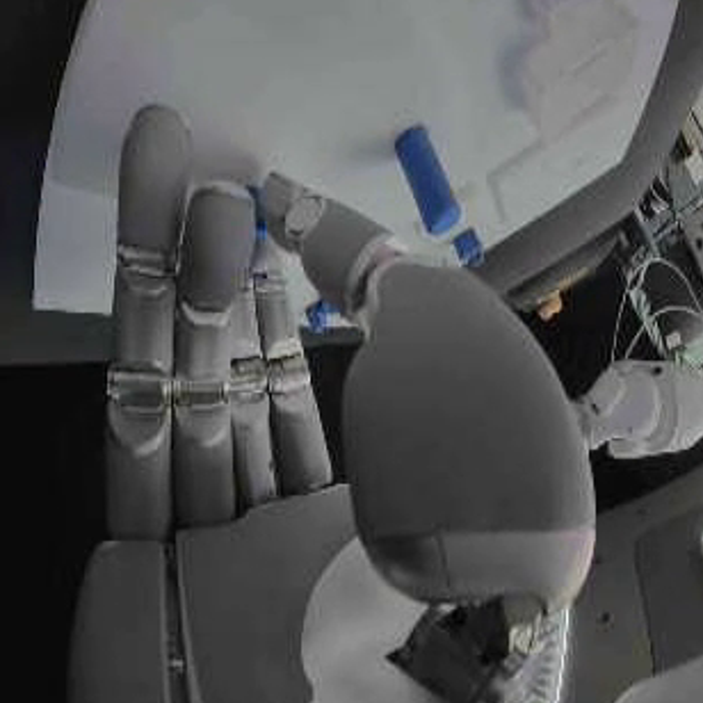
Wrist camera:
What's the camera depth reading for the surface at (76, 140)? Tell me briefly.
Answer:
Estimated at 2.6 in.
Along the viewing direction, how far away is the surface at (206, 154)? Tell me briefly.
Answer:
3.9 in.
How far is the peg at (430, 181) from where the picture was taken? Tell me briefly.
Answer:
About 4.4 in.
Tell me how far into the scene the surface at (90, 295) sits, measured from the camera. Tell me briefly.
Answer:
Approximately 5.3 in.
